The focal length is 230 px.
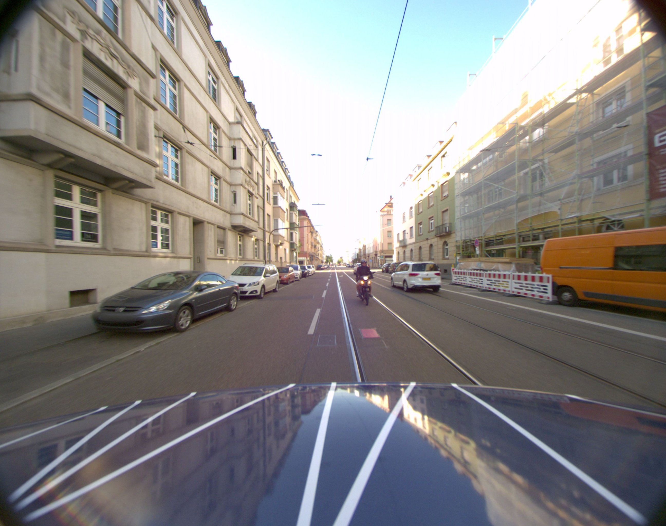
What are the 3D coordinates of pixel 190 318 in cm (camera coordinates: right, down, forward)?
(-366, 133, 593)

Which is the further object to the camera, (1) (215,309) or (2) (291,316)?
(2) (291,316)

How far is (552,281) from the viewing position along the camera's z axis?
334 inches

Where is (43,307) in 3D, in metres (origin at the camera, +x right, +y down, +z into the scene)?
(-7.44, 1.07, 5.98)

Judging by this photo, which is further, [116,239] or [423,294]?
[423,294]

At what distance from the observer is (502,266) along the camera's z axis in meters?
12.7

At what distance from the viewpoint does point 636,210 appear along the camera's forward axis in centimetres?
973

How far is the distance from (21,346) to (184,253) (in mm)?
7309

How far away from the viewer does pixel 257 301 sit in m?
11.2

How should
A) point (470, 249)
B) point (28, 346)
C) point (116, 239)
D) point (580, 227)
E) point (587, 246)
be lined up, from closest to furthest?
point (28, 346) → point (587, 246) → point (116, 239) → point (580, 227) → point (470, 249)

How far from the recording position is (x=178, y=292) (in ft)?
19.4

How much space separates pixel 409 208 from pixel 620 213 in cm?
2978

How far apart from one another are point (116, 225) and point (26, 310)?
3.41 m

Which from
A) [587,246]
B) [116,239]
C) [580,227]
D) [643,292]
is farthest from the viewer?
[580,227]

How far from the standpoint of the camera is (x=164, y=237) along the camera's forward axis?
35.5ft

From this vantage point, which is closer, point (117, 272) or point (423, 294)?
point (117, 272)

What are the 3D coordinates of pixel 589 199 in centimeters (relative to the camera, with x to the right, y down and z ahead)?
(1255, -324, 1152)

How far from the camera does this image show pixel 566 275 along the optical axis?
26.2ft

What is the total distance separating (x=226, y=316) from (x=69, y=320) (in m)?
3.97

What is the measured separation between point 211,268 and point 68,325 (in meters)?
7.85

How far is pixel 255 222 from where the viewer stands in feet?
64.3

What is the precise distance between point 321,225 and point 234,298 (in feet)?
58.6

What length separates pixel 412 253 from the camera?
38711 millimetres
